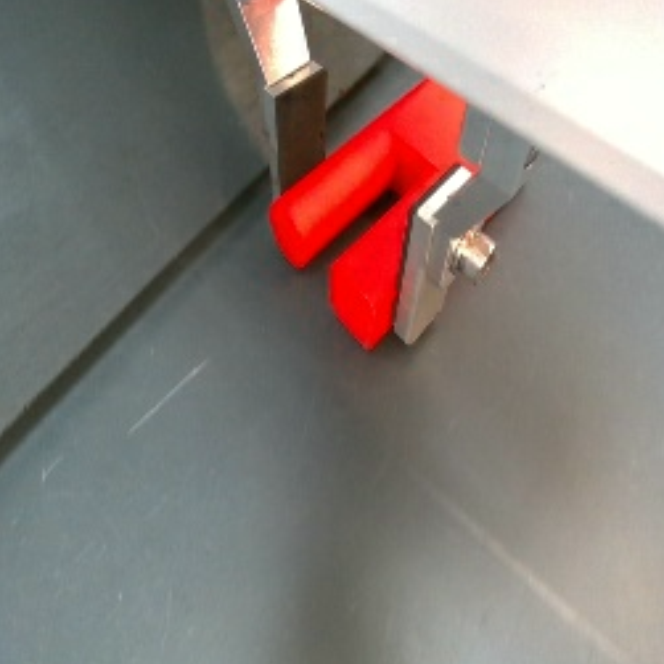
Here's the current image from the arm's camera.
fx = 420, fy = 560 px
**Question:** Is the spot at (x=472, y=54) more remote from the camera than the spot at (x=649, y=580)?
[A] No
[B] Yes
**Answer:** A

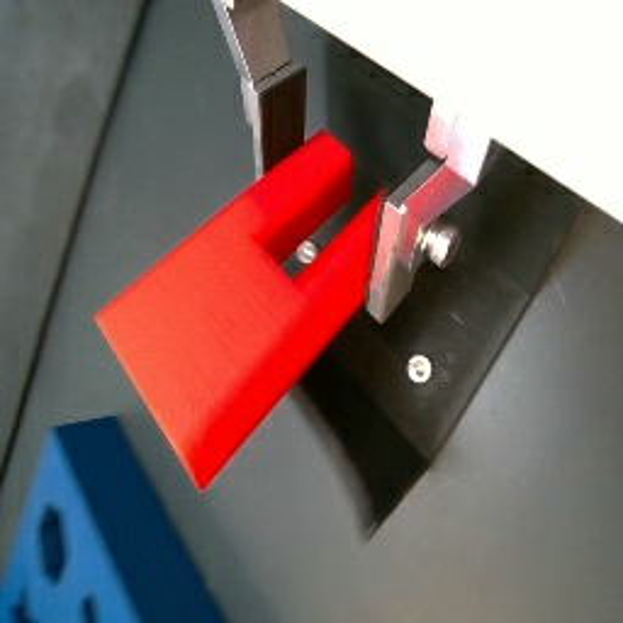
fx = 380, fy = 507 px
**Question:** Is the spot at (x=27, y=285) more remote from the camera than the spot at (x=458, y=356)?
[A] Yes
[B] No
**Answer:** A

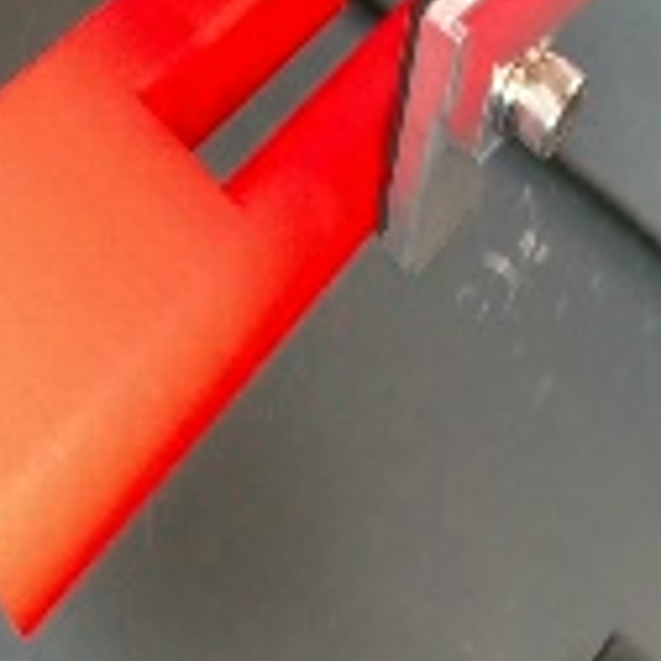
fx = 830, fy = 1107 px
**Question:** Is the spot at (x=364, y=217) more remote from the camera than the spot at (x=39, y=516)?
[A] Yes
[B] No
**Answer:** A

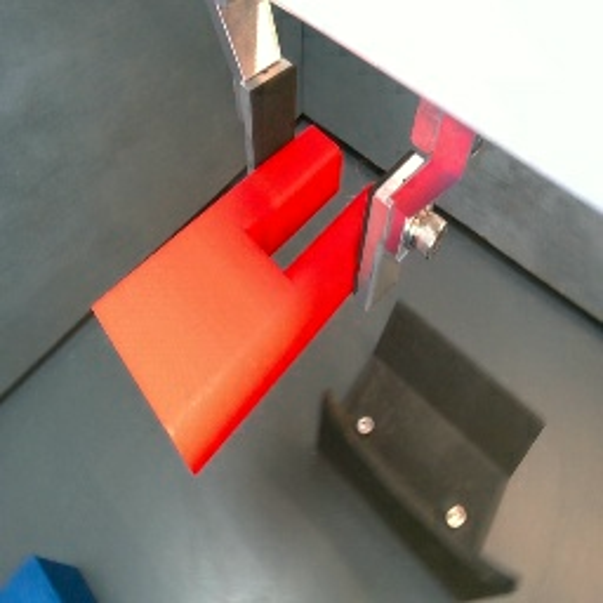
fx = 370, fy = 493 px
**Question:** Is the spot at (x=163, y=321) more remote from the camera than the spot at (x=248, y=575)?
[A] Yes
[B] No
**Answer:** B

